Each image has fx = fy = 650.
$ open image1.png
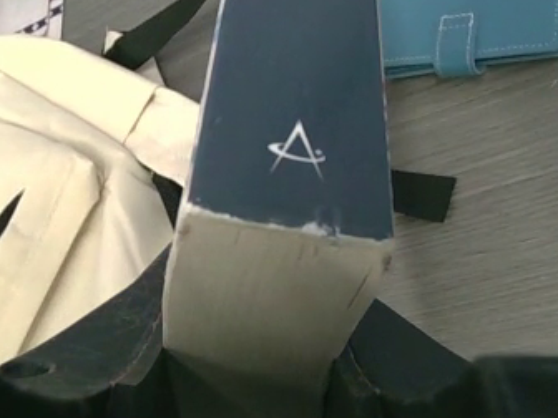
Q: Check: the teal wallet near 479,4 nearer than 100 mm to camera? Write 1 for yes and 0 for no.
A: 0
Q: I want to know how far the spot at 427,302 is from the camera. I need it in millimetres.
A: About 329 mm
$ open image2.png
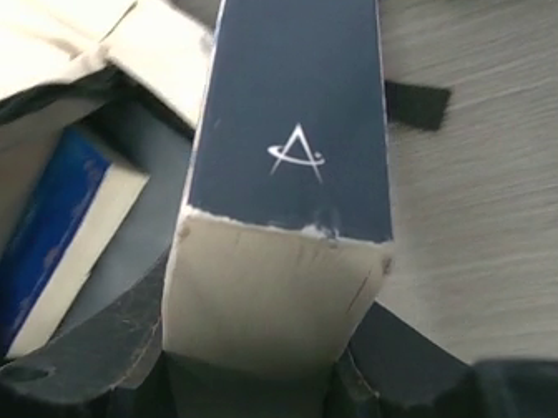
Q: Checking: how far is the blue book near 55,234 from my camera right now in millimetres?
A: About 424 mm
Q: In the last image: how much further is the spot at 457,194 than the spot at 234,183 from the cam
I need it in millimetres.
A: About 264 mm
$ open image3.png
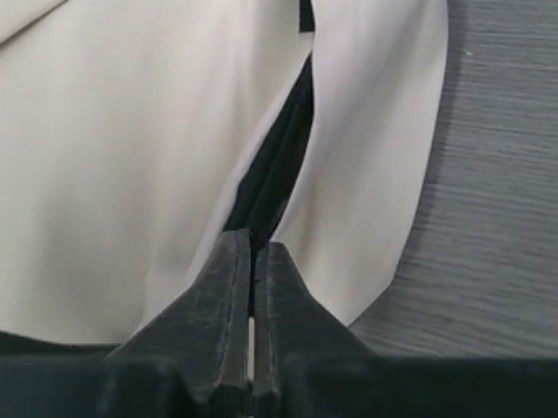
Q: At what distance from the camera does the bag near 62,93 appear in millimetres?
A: About 240 mm
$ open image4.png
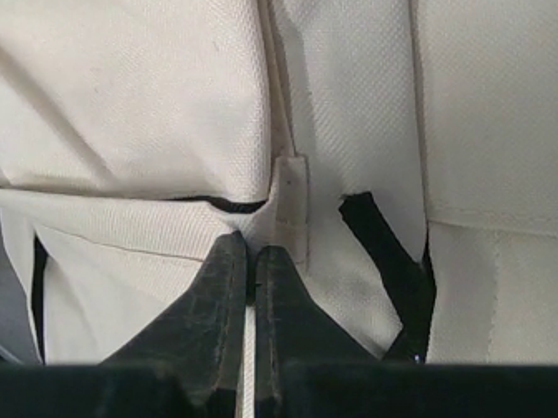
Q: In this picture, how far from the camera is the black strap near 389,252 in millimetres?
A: About 152 mm
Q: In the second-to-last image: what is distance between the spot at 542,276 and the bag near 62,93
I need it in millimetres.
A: About 188 mm
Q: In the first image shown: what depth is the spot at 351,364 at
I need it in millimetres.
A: About 81 mm
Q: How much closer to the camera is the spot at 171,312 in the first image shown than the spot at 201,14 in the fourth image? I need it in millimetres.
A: 55 mm
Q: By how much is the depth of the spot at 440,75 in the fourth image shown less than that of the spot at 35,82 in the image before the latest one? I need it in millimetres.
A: 107 mm
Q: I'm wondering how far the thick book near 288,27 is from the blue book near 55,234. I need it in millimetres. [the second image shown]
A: About 369 mm
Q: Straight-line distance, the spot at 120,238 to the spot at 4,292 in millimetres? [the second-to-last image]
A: About 48 mm
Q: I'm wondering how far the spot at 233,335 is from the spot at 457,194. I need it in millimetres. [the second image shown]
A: About 272 mm
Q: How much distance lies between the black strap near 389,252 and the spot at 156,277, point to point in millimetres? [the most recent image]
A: About 70 mm
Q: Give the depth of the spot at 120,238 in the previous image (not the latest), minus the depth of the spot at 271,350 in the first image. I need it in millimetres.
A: 137 mm
